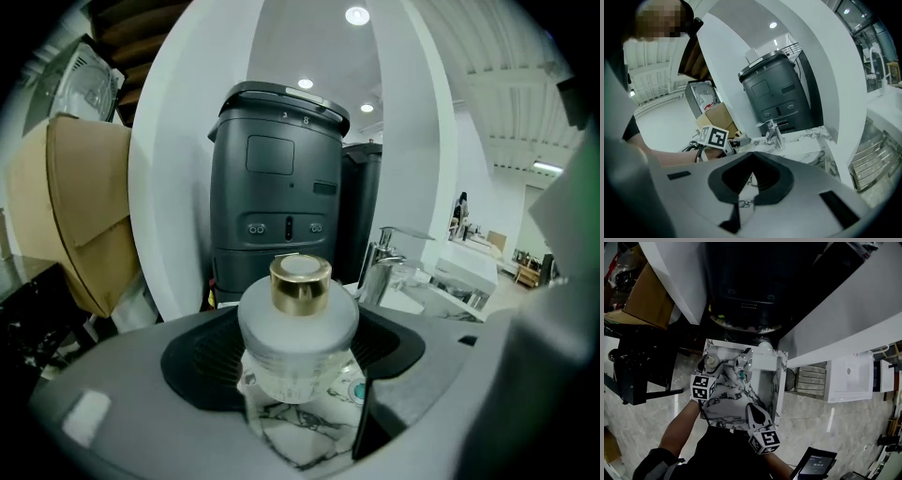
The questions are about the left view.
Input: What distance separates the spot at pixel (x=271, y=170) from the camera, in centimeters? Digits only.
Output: 43.9
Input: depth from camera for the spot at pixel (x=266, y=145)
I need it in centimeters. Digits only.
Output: 40.7
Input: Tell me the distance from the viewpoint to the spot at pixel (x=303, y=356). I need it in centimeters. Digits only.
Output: 5.3
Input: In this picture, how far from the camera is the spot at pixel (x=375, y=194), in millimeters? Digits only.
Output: 734
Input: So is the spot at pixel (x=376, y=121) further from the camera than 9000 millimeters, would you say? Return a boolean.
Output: False
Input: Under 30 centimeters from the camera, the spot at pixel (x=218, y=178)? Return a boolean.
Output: False
